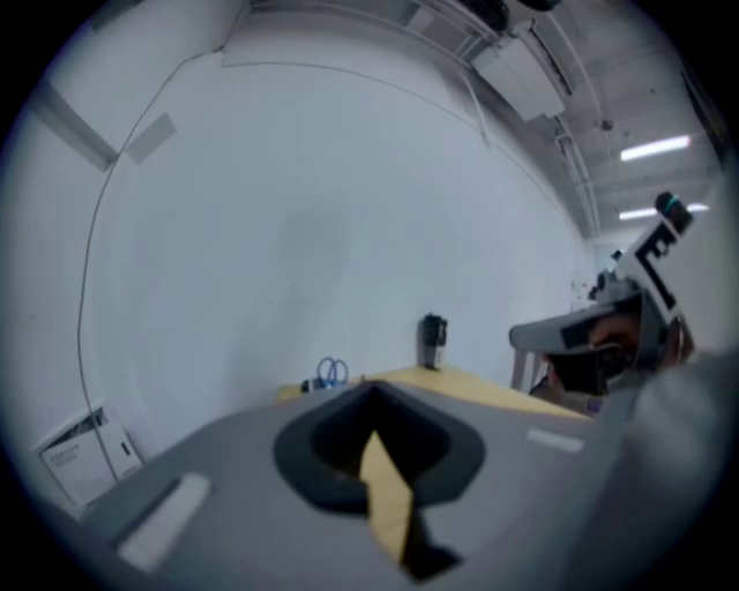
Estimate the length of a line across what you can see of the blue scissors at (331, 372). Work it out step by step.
Actual size ≈ 9.6 cm
Opposite edges: (316, 372), (348, 372)
Apparent size = 348 - 316 = 32 px
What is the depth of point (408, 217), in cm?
59.2
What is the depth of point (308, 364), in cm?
47.6
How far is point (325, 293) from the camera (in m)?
0.492
